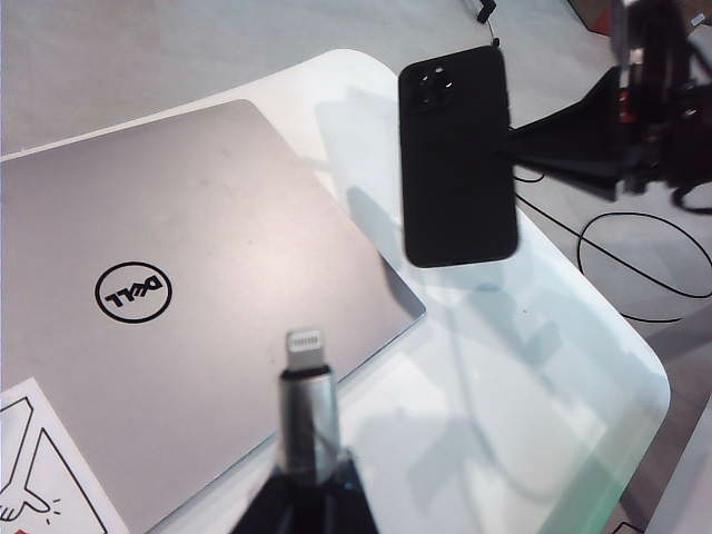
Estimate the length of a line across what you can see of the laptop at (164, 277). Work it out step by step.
Actual size ≈ 22.9 cm
Endpoints: (36, 378), (306, 167)
Apparent size = √((306 - 36)² + (378 - 167)²) = 343 px
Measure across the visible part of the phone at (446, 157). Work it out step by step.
Actual size ≈ 7.0 cm
Endpoints: (401, 161), (500, 153)
Apparent size = √((500 - 401)² + (161 - 153)²) = 99 px
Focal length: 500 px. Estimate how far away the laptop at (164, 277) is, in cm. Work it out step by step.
Depth = focal length × actual size / apparent size = 500 × 22.9 / 343 = 33.4 cm
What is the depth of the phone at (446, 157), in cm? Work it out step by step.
Depth = focal length × actual size / apparent size = 500 × 7.0 / 99 = 35.4 cm
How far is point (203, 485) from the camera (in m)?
0.257
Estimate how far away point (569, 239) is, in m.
1.664
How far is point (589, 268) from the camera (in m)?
1.619
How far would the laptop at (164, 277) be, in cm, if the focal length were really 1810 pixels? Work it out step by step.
Depth = focal length × actual size / apparent size = 1810 × 22.9 / 343 = 120.8 cm
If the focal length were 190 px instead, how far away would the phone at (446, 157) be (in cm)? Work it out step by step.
Depth = focal length × actual size / apparent size = 190 × 7.0 / 99 = 13.4 cm
